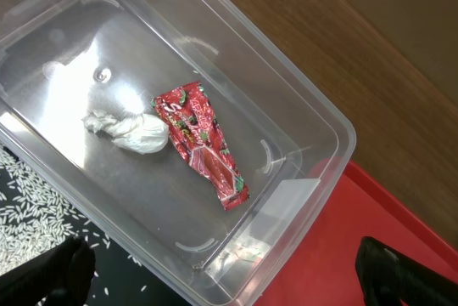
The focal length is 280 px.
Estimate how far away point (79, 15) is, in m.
0.290
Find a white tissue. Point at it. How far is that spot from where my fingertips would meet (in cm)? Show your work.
Where the fingertips would meet: at (222, 251), depth ~ 9.5 cm
White tissue: at (138, 133), depth ~ 24.5 cm
Ahead = object depth - fingertip depth = 24.5 - 9.5 = 15.0 cm
Right of the fingertips ~ -7.6 cm
Down from the fingertips ~ -5.2 cm
Total distance = sqrt(ahead**2 + right**2 + down**2) = sqrt(15.0**2 + (-7.6)**2 + (-5.2)**2) = 17.6 cm
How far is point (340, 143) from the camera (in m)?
0.232
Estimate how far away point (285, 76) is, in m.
0.233
